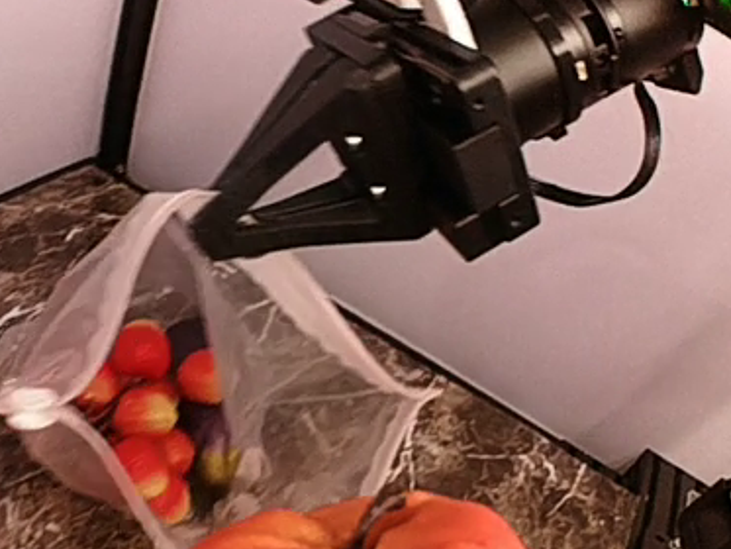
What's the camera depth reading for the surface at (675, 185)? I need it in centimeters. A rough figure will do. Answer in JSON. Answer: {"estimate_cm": 56}
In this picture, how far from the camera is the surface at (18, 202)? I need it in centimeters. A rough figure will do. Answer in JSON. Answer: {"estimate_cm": 64}
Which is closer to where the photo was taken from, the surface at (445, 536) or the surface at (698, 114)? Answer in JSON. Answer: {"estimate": "surface at (445, 536)"}
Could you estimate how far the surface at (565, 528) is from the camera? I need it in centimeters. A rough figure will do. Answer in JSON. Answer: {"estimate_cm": 53}
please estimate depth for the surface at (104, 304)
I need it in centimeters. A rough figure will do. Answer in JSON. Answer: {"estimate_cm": 21}
